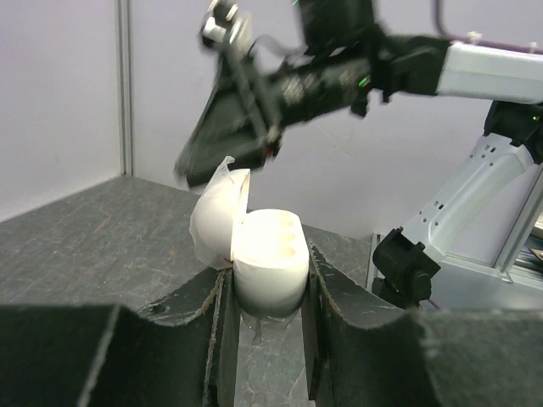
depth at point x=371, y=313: 73 mm
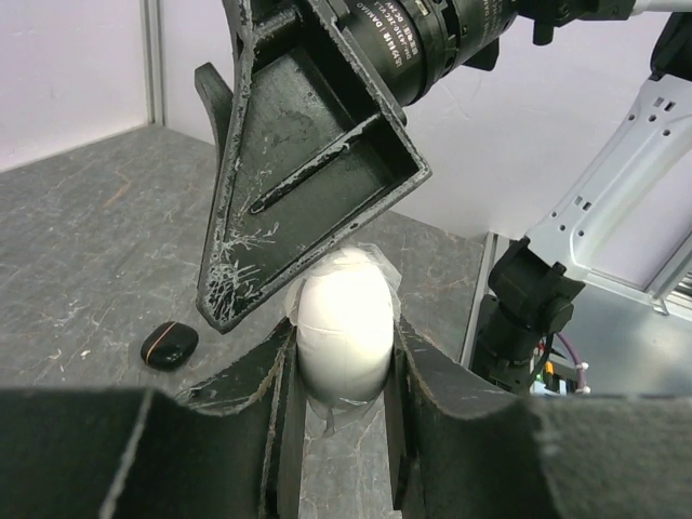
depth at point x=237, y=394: 76 mm
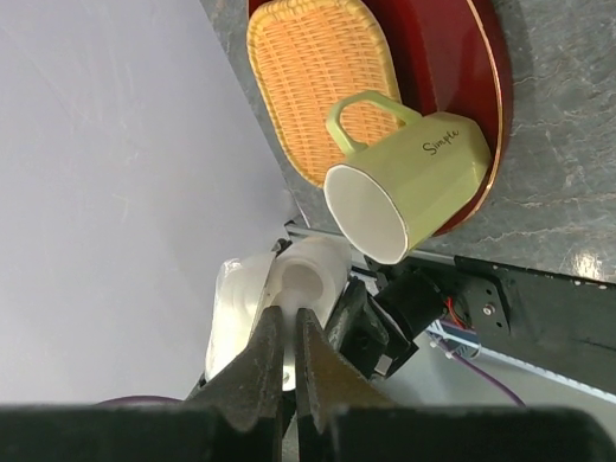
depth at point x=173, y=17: 652 mm
